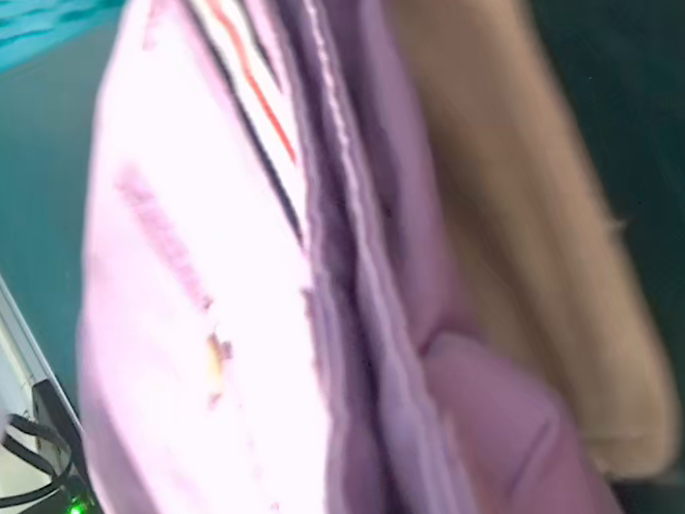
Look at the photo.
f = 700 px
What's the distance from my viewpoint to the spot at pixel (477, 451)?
9.8 centimeters.
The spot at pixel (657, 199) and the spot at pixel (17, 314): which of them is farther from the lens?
The spot at pixel (17, 314).
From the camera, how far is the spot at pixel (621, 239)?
12.1 centimeters.
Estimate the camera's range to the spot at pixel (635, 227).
11.8 centimeters.
